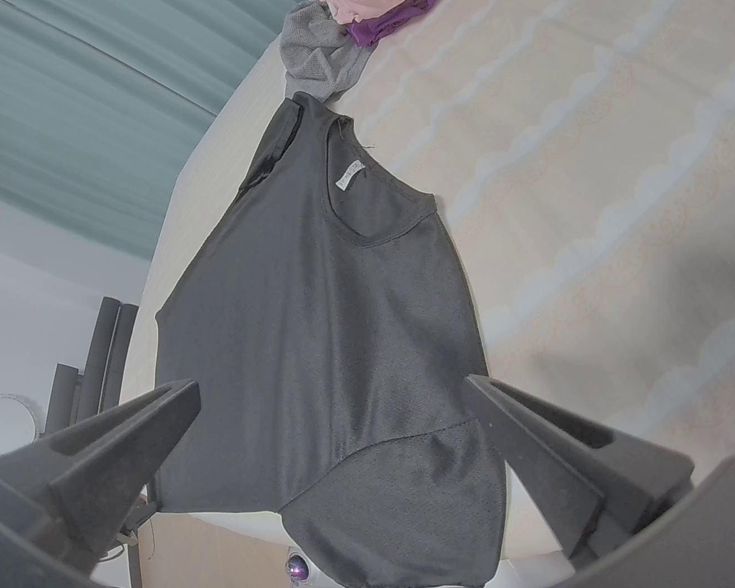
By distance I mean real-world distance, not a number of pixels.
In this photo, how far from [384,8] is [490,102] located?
8.19 inches

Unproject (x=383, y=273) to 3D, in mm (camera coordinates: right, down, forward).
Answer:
(11, -15, 206)

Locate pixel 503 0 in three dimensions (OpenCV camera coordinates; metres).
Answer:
(0.146, -0.269, 0.181)

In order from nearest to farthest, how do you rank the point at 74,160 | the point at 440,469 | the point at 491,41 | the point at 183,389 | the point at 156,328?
the point at 183,389
the point at 440,469
the point at 491,41
the point at 156,328
the point at 74,160

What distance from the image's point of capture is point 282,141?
1.170ft

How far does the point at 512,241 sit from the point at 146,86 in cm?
189.0

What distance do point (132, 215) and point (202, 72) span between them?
1.335 m

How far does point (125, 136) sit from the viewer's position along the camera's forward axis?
122.8 centimetres

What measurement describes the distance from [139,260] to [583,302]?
2.989m

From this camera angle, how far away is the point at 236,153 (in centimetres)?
57.0

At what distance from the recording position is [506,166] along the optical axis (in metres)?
0.165

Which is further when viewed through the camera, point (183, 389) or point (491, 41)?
point (491, 41)

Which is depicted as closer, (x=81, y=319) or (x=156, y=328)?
(x=156, y=328)

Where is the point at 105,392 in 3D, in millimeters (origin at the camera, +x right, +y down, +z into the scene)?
(-1792, 789, 1537)

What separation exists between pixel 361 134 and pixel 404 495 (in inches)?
11.93

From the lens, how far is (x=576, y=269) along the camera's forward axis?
5.12 inches

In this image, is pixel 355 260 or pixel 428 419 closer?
pixel 428 419

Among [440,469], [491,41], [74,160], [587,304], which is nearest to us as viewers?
[587,304]

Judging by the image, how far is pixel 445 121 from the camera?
0.203 m

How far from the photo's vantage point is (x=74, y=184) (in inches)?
53.06

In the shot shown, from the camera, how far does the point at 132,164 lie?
1.411 m

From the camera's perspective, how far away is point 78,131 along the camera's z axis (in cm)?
106.8

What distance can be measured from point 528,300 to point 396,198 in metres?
0.124
